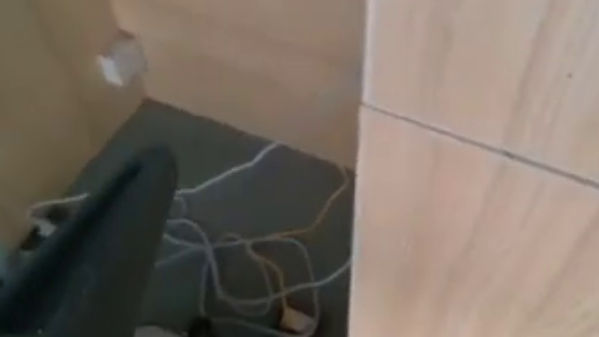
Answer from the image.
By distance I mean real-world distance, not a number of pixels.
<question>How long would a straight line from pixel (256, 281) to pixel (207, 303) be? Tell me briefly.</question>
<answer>I'd say 10.0 cm.</answer>
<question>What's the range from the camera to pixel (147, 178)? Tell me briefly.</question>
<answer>The depth is 11.1 cm.</answer>
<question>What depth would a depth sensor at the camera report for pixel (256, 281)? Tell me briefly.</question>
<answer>Somewhere near 116.8 cm.</answer>
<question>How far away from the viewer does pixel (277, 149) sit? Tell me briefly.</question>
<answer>131.4 cm or so.</answer>
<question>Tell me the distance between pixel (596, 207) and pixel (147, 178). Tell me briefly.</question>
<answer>Straight line: 33.6 cm.</answer>
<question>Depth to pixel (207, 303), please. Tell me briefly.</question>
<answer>I'd estimate 116.0 cm.</answer>
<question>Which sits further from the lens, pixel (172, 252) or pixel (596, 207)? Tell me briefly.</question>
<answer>I'd go with pixel (172, 252).</answer>
